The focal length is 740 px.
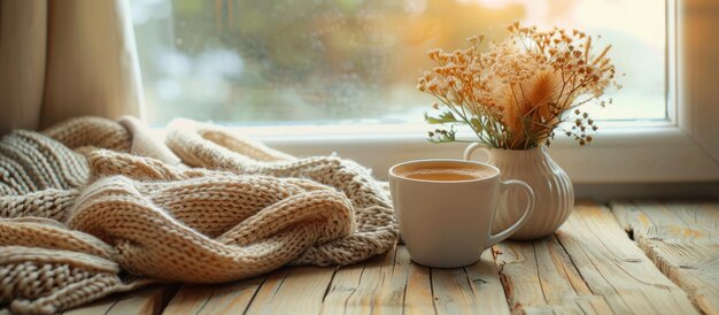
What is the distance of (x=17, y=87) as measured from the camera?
1.05 meters

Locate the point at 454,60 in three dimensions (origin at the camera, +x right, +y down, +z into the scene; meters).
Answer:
(0.11, -0.11, 0.85)

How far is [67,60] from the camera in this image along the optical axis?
1.08m

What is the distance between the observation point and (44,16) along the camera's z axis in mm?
1054

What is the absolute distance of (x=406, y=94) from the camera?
1.21 metres

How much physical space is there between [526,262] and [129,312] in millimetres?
425

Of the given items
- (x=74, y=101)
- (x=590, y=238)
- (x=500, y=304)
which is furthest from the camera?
(x=74, y=101)

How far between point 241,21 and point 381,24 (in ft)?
0.74

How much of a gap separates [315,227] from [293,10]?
492 mm

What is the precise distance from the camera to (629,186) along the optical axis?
112cm

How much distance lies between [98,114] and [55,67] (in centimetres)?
9

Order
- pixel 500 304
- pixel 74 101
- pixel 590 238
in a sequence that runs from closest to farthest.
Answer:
pixel 500 304 → pixel 590 238 → pixel 74 101

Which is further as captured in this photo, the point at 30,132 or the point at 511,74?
the point at 30,132

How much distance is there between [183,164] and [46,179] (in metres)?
0.17

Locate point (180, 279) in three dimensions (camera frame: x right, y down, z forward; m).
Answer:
(-0.18, 0.12, 0.74)

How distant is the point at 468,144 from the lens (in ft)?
3.68

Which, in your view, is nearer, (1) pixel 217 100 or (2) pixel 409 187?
(2) pixel 409 187

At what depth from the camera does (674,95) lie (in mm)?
1108

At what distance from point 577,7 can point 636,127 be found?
0.21 meters

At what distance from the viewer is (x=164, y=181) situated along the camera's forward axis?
854 millimetres

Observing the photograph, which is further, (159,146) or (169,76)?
(169,76)

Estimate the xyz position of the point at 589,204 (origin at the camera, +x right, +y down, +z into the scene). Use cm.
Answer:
(34, 7, 109)

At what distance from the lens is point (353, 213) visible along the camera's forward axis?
0.82 meters
